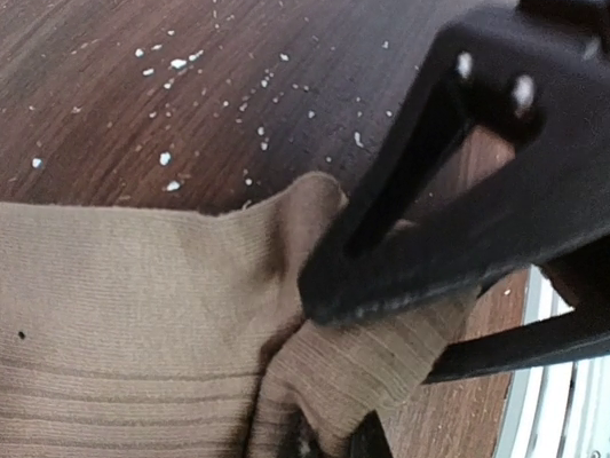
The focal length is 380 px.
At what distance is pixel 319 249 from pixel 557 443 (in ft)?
0.561

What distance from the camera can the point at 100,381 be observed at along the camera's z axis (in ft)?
0.278

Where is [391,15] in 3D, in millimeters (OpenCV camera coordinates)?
(47, -121, 191)

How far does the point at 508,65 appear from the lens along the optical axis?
0.199ft

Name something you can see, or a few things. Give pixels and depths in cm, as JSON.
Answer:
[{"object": "ribbed light-tan fabric sock", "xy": [104, 310], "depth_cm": 9.1}]

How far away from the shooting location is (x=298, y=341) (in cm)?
9.4

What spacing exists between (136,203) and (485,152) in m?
0.166

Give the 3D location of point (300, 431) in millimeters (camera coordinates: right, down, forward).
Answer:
(-2, 46, 79)

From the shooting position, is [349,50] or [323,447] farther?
[349,50]

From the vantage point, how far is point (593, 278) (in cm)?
8.6

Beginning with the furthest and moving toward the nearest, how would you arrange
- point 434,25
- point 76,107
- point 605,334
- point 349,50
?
point 434,25 > point 349,50 > point 76,107 > point 605,334

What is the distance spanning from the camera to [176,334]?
97 mm

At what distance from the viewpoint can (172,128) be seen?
11.8 centimetres

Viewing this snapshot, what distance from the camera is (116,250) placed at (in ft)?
0.316

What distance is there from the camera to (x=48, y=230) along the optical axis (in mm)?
90

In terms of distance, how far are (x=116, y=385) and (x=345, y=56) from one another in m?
0.155

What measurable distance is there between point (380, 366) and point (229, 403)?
0.141 ft

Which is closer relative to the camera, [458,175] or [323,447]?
[323,447]
